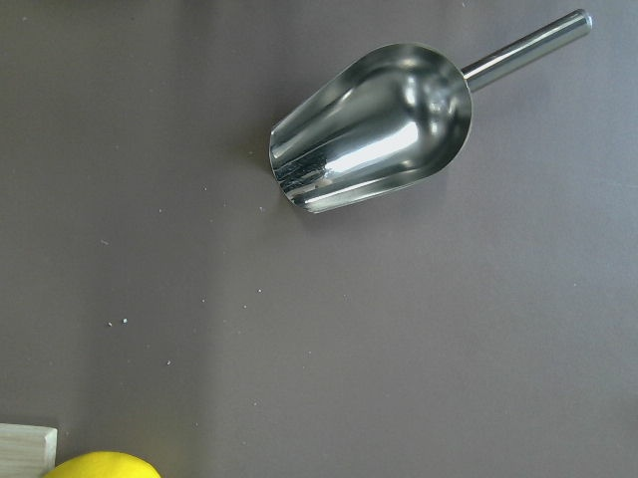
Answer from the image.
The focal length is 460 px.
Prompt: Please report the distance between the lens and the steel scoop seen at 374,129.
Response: 33.0 centimetres

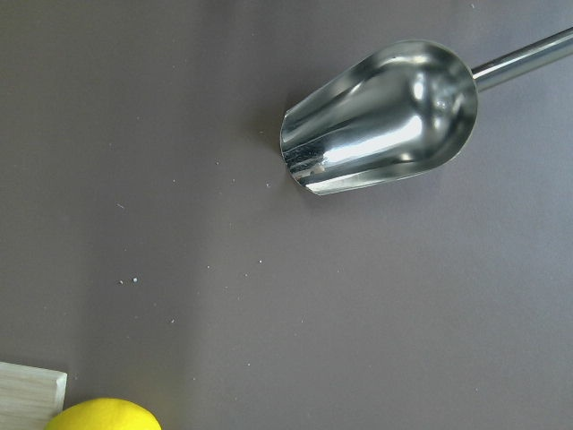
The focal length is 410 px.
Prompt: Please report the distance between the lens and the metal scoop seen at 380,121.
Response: 31.5 centimetres

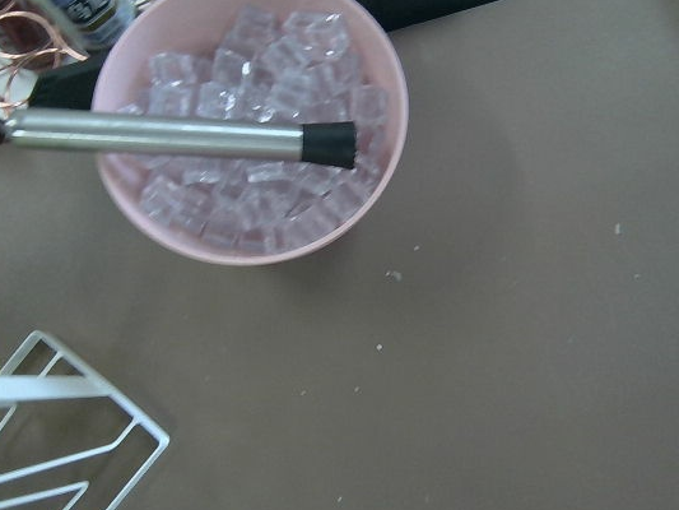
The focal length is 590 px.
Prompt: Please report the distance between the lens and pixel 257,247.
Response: 40.0 centimetres

